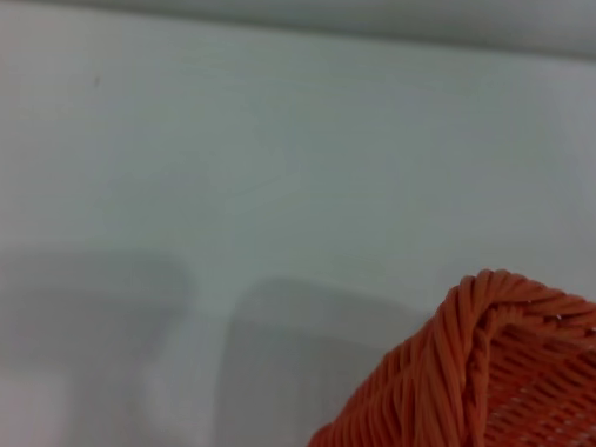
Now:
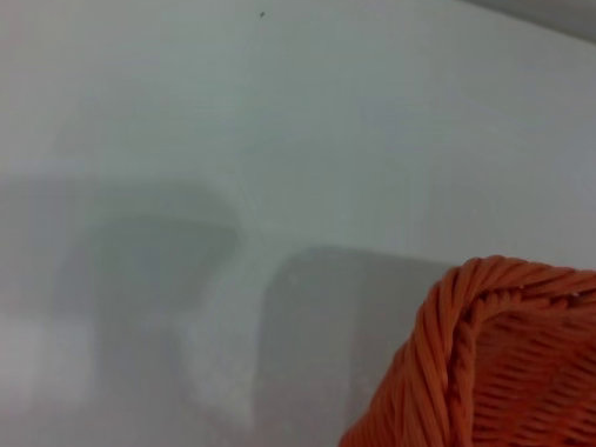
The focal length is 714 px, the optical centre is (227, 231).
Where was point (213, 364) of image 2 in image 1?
[85, 393]
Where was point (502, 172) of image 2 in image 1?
[324, 178]
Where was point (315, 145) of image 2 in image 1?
[155, 189]
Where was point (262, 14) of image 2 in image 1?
[93, 86]
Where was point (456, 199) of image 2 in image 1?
[286, 209]
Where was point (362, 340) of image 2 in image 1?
[216, 346]
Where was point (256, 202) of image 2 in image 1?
[108, 249]
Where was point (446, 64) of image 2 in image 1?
[263, 95]
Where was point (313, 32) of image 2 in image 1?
[141, 92]
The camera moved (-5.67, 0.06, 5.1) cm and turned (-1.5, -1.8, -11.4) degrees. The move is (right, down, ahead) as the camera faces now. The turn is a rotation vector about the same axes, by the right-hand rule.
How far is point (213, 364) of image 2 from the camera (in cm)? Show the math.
In image 1: (85, 393)
Lens distortion: small
With the camera's turn undone = (85, 393) rotated by (1.5, 1.8, 11.4) degrees = (82, 344)
Disparity in x = 82 − 213 = -131 px
Pixels from centre = 82 − 227 = -145 px
Depth = (focal length × move right − pixels from centre × move ahead) ÷ disparity = (714 × (-5.67) − (-145) × 5.1) ÷ (-131) = (-4048.38 − (-739.5)) ÷ (-131) = -3308.88 ÷ (-131) = 25.3 cm
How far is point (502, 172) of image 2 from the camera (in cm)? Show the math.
In image 1: (324, 178)
Lens distortion: small
With the camera's turn undone = (324, 178) rotated by (1.5, 1.8, 11.4) degrees = (358, 182)
Disparity in x = 358 − 502 = -144 px
Pixels from centre = 358 − 227 = 131 px
Depth = (focal length × move right − pixels from centre × move ahead) ÷ disparity = (714 × (-5.67) − 131 × 5.1) ÷ (-144) = (-4048.38 − 668.1) ÷ (-144) = -4716.48 ÷ (-144) = 32.8 cm
